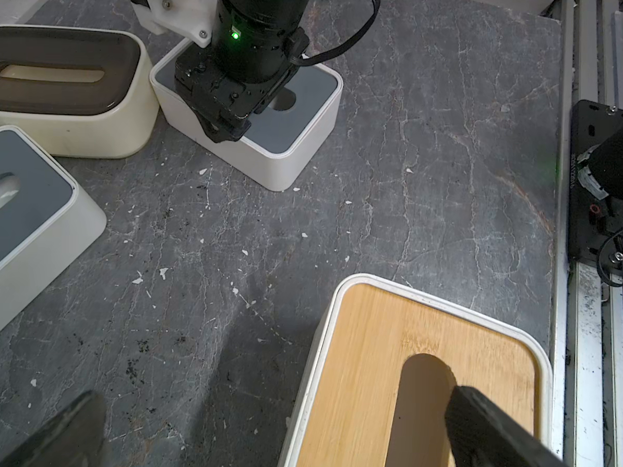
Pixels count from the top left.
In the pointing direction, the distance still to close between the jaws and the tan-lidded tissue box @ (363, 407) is 2.4 in.
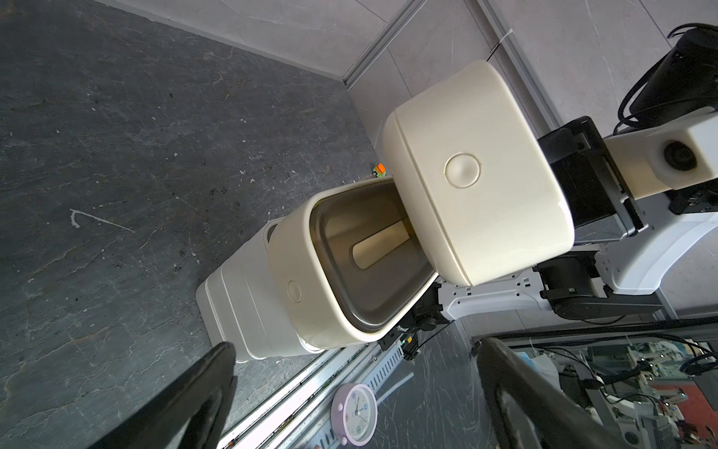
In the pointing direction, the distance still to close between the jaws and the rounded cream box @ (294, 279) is 3.4 in.
